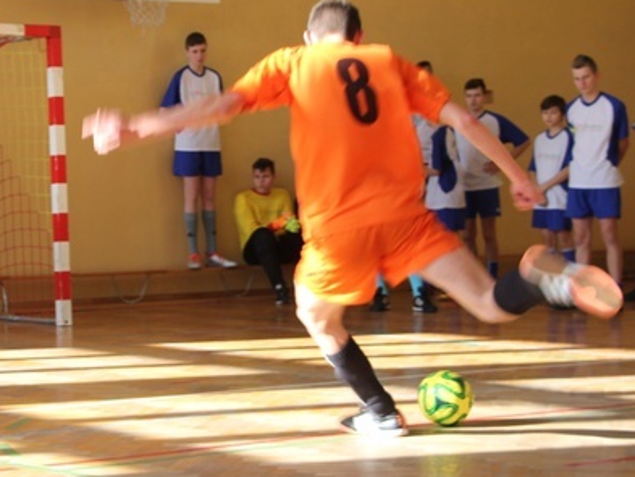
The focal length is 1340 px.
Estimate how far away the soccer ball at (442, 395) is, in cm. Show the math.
Endpoints: (445, 369), (445, 427)
True size ≈ 24.1 cm
Size in pixels = 427 − 369 = 58 px
Distance = focal length × true size ÷ size in pixels = 1340 × 24.1 ÷ 58 = 556.8 cm
